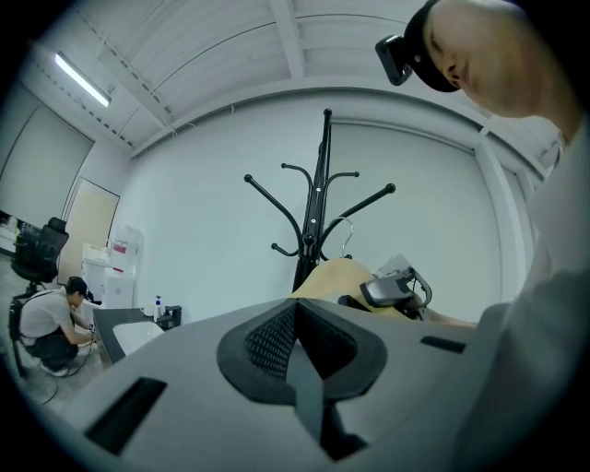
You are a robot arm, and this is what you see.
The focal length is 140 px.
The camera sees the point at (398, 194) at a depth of 76.6 centimeters.
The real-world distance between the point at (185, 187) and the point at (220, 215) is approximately 56.5 centimeters.
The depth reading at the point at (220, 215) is 78.3 centimeters.
